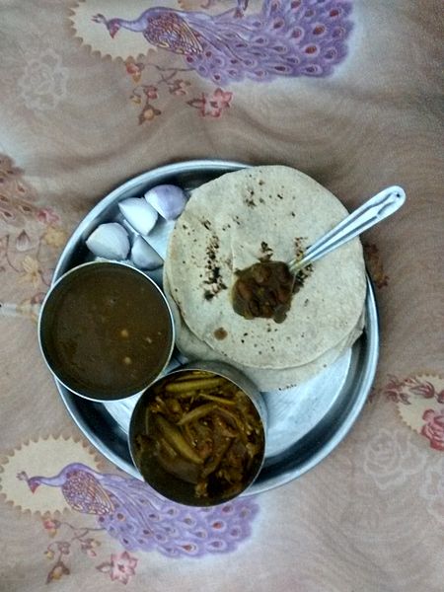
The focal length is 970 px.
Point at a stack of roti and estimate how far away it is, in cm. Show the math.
Position in the image: (243, 243)
Edges: (227, 174), (302, 381)
Apparent size = √((302 - 227)² + (381 - 174)²) = 220 px
Actual size ≈ 17.8 cm
Depth = focal length · actual size / apparent size = 970 · 17.8 / 220 = 78.5 cm
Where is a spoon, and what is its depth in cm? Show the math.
Position in the image: (352, 225)
Edges: (290, 269), (404, 190)
Apparent size = √((404 - 290)² + (269 - 190)²) = 139 px
Actual size ≈ 10.7 cm
Depth = focal length · actual size / apparent size = 970 · 10.7 / 139 = 74.7 cm
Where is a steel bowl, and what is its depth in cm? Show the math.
Position in the image: (166, 476)
Edges: (153, 487), (244, 376)
Apparent size = √((244 - 153)² + (487 - 376)²) = 144 px
Actual size ≈ 11.6 cm
Depth = focal length · actual size / apparent size = 970 · 11.6 / 144 = 78.1 cm
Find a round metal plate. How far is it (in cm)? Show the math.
Position in the image: (287, 408)
Edges: (80, 225), (332, 447)
Apparent size = √((332 - 80)² + (447 - 225)²) = 336 px
Actual size ≈ 28.4 cm
Depth = focal length · actual size / apparent size = 970 · 28.4 / 336 = 82.0 cm
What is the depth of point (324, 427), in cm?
82.7
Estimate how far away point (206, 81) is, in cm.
81.2
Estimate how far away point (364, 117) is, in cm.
80.3
